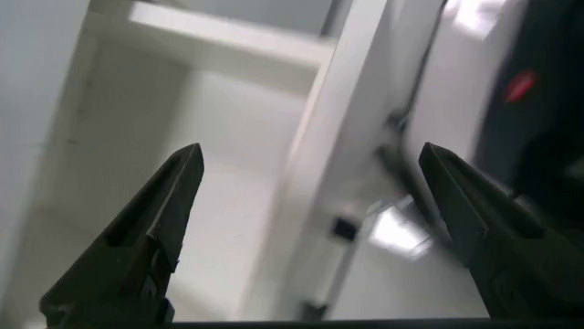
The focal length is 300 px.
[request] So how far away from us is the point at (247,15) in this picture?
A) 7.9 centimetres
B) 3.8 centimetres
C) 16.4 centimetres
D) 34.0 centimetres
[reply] D)
